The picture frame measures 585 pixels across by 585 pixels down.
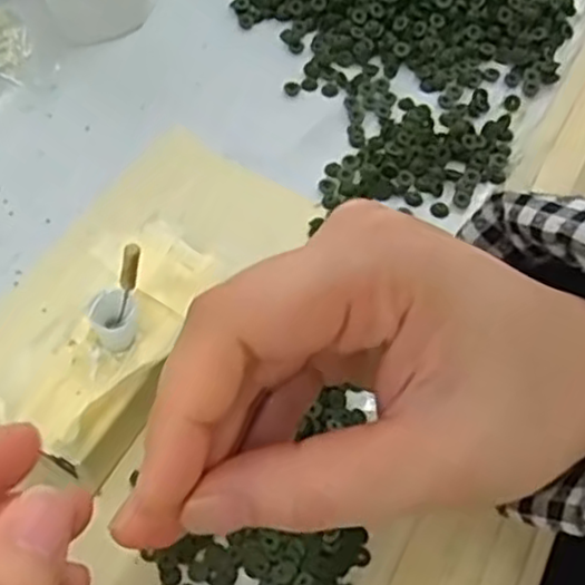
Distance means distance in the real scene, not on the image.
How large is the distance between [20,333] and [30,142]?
0.090 metres

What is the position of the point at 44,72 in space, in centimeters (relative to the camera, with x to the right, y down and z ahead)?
(-10.6, -9.4, 32.7)

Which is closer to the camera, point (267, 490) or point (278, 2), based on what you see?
point (267, 490)

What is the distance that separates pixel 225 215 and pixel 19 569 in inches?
6.67

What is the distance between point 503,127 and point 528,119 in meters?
0.014

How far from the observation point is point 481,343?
17.8 cm

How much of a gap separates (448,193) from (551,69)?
0.086 meters

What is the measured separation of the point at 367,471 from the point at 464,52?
0.789 feet

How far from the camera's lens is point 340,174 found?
1.040 feet

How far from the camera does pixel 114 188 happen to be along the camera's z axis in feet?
1.005

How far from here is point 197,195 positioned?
30.8 centimetres

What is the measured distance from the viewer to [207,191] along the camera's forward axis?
31.0cm

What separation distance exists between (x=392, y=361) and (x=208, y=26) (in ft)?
0.768

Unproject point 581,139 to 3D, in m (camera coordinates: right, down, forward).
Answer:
(0.120, -0.064, 0.333)

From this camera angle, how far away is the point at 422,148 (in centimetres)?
32.2

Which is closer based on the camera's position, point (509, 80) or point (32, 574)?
point (32, 574)

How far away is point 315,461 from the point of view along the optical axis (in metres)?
0.176

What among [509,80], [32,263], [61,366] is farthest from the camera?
[509,80]

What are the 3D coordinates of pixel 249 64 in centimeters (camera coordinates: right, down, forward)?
(-1.9, -10.2, 34.6)

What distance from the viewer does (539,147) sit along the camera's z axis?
333mm

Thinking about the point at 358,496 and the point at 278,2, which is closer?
the point at 358,496

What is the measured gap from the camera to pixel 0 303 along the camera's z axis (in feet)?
0.906

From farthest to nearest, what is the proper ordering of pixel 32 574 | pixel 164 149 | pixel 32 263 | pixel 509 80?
pixel 509 80
pixel 164 149
pixel 32 263
pixel 32 574
